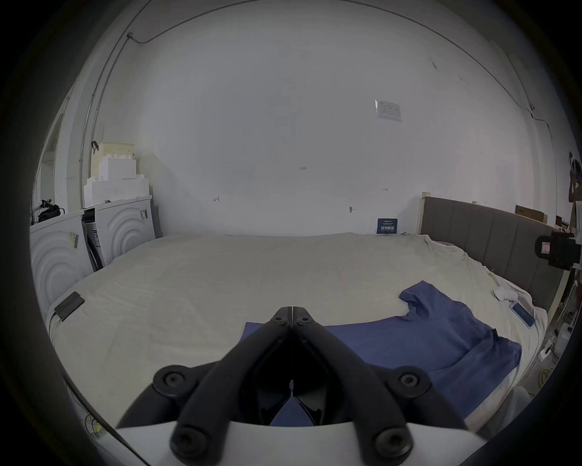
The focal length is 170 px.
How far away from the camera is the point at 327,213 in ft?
3.87

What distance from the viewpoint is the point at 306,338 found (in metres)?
0.07

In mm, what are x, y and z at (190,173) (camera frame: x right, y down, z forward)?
(-786, -465, 1137)

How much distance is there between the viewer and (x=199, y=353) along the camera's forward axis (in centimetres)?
27.1

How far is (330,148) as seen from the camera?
106.4cm

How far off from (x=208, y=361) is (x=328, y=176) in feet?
3.79

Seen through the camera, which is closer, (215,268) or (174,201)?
(215,268)

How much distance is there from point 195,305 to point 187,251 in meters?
0.51

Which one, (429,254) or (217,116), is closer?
(429,254)

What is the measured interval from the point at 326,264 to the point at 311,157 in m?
0.75

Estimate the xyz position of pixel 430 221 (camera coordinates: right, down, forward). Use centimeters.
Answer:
(97.0, -8.3, 94.8)

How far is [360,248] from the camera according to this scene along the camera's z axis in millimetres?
883

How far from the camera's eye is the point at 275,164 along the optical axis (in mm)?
1109

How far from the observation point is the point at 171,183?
116.1cm

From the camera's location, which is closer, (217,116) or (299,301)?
(299,301)

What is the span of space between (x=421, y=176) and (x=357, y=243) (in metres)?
0.83

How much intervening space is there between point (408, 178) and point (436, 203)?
0.31 metres

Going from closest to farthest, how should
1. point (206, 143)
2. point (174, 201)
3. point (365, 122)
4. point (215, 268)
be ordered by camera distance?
point (215, 268), point (365, 122), point (206, 143), point (174, 201)

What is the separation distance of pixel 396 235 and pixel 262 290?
1.02m

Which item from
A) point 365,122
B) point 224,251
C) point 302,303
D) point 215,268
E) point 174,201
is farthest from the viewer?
point 174,201

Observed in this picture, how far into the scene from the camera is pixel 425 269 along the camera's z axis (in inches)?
22.61

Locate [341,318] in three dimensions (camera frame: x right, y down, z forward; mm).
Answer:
(127, 218, 395)

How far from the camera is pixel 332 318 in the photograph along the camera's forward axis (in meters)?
0.40
